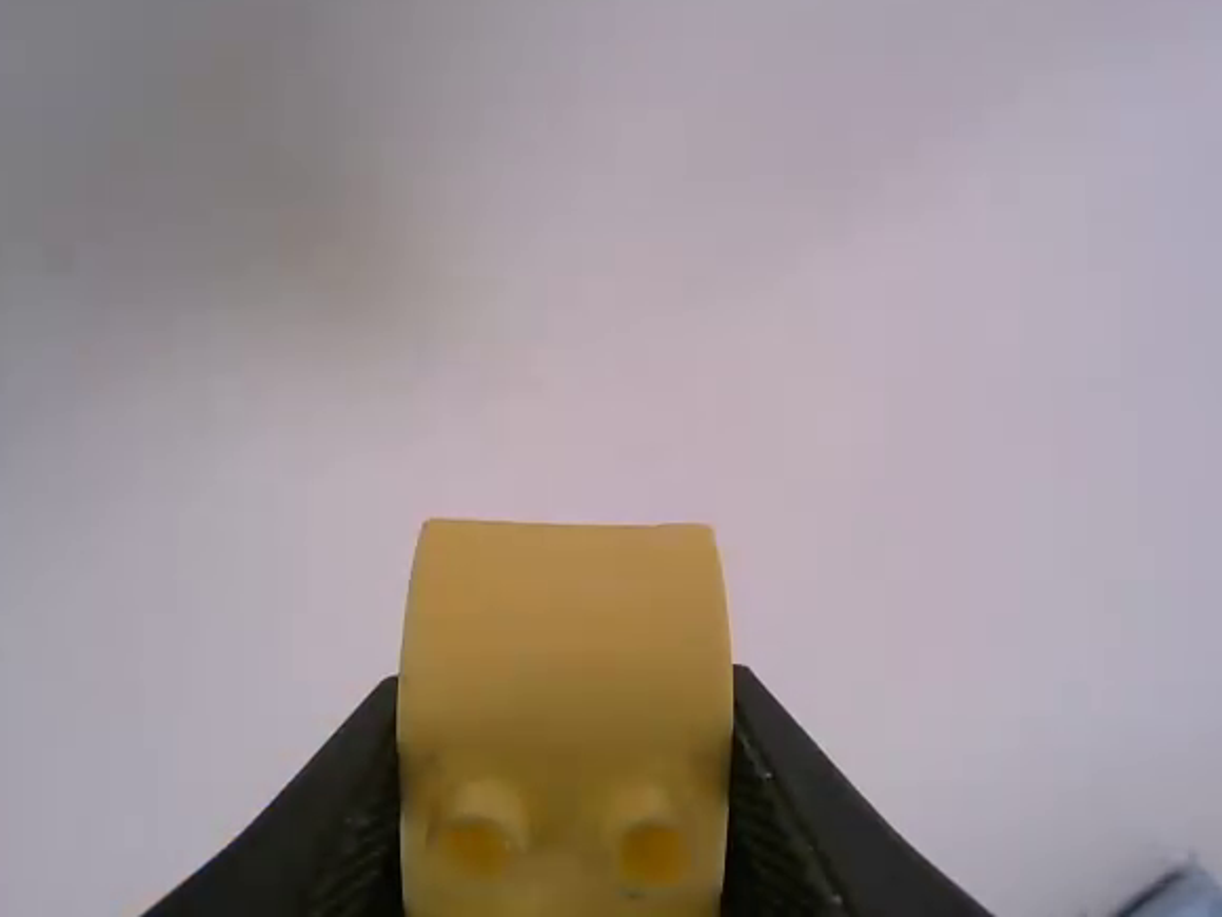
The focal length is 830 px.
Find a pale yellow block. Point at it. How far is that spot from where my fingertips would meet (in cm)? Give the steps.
Where the fingertips would meet: pixel (570, 717), depth ≈ 9.5 cm
Pale yellow block: pixel (563, 675), depth ≈ 7.7 cm
Ahead = object depth - fingertip depth = 7.7 - 9.5 = -1.8 cm
Right of the fingertips ≈ -0.1 cm
Down from the fingertips ≈ -1.0 cm
Straight-line distance = √(ahead² + right² + down²) = √((-1.8)² + (-0.1)² + (-1.0)²) = 2.1 cm
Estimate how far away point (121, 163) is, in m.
0.130
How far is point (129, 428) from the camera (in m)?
0.149
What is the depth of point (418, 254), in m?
0.154
